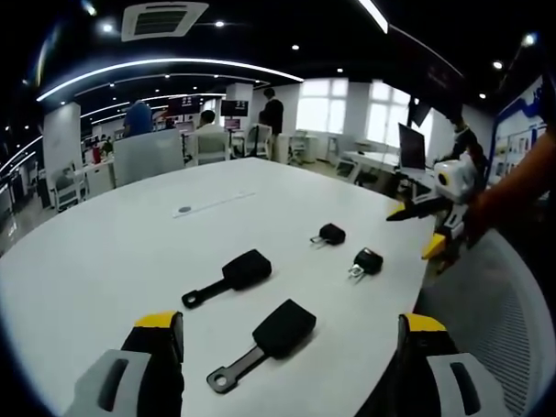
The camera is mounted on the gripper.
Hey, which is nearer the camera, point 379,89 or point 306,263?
Point 306,263.
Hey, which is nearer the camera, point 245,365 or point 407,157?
Point 245,365.
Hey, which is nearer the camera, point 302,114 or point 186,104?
Point 186,104.
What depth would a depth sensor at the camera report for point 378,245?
15.9 inches.
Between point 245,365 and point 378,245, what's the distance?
14.7 inches.
